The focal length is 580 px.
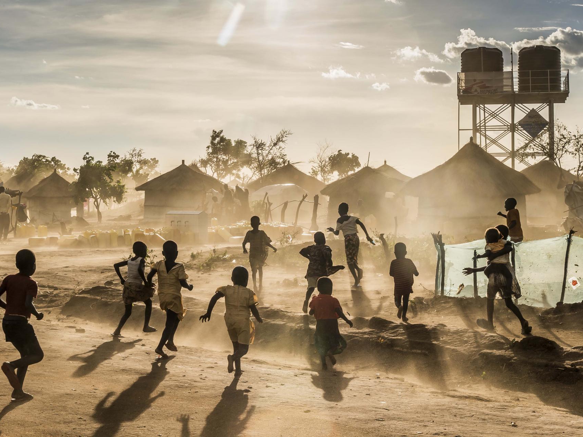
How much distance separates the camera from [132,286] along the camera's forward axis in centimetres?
807

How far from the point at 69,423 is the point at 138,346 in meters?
3.20

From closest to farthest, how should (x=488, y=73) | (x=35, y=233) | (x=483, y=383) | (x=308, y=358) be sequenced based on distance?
1. (x=483, y=383)
2. (x=308, y=358)
3. (x=35, y=233)
4. (x=488, y=73)

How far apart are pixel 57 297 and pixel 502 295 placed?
8.73m

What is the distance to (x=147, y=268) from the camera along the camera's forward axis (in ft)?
47.5

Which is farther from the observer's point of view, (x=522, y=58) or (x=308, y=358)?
(x=522, y=58)

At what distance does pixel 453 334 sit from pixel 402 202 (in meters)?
26.8

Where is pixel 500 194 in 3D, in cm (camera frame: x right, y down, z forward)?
(909, -103, 2537)

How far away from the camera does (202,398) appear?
5.62 metres

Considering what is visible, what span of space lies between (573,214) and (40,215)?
31.7 m

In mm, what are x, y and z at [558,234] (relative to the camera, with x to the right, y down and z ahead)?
(9714, 592, 21286)

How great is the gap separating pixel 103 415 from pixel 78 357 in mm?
2222

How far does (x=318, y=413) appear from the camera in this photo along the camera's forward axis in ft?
17.3

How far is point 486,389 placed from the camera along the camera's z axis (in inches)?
268

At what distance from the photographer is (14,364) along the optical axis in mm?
5411

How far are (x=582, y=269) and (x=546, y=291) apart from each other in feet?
2.11

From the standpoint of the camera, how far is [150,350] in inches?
302

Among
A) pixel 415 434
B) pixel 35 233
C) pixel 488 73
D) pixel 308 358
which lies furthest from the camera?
pixel 488 73

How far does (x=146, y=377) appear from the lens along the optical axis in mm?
6221

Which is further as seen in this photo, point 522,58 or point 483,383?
point 522,58

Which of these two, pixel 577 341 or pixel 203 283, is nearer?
pixel 577 341

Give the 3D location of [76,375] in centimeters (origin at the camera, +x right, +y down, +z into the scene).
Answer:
(-229, 168, 615)

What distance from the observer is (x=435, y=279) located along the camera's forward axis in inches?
426
